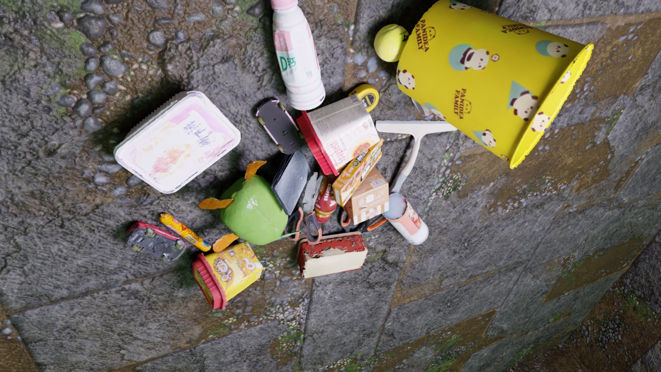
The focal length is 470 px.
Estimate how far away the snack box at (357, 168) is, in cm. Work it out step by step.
Opposite edges: (381, 138), (335, 199)
Real size across the line of sight ≈ 16.4 cm
Size in the image = √((381 - 335)² + (199 - 138)²) = 76 px
Depth = focal length · real size / size in the image = 470 · 16.4 / 76 = 101.4 cm
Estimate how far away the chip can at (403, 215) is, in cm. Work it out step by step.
Opposite edges: (389, 196), (426, 239)
Real size across the line of sight ≈ 14.7 cm
Size in the image = √((426 - 389)² + (239 - 196)²) = 57 px
Depth = focal length · real size / size in the image = 470 · 14.7 / 57 = 121.2 cm
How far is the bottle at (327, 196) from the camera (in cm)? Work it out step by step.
Opposite edges: (334, 174), (321, 223)
Real size across the line of sight ≈ 11.0 cm
Size in the image = √((334 - 321)² + (223 - 174)²) = 51 px
Depth = focal length · real size / size in the image = 470 · 11.0 / 51 = 101.4 cm
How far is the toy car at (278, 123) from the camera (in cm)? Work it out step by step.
Opposite edges: (263, 102), (298, 150)
Real size across the line of sight ≈ 11.0 cm
Size in the image = √((298 - 263)² + (150 - 102)²) = 59 px
Depth = focal length · real size / size in the image = 470 · 11.0 / 59 = 87.6 cm
